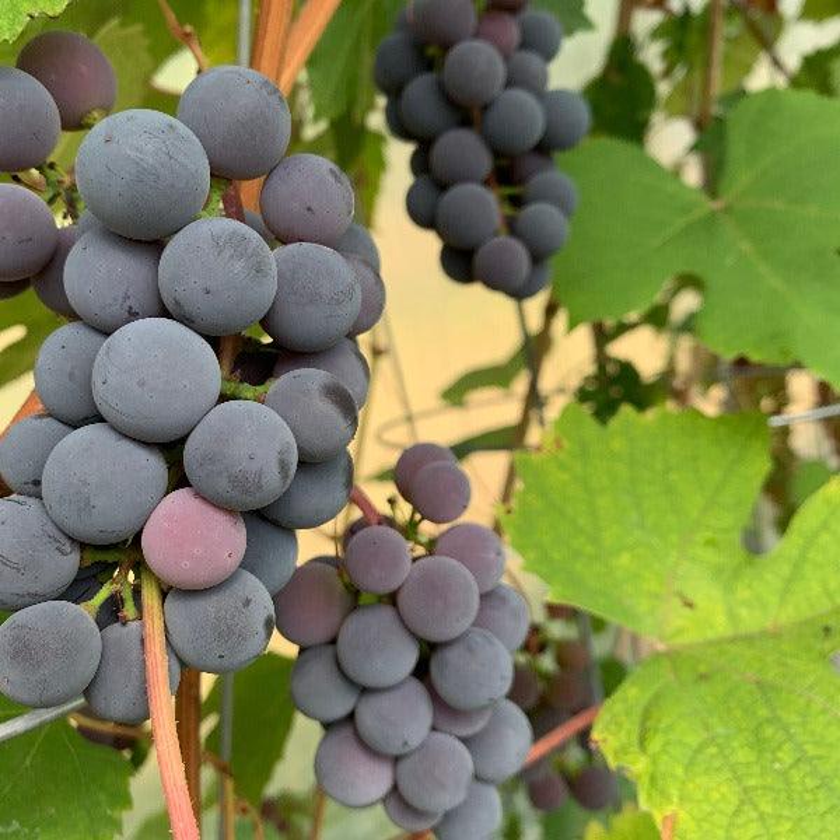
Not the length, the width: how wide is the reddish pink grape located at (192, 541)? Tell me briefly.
Maybe 1.4 cm.
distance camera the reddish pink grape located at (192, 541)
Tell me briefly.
Maybe 22.1 cm.
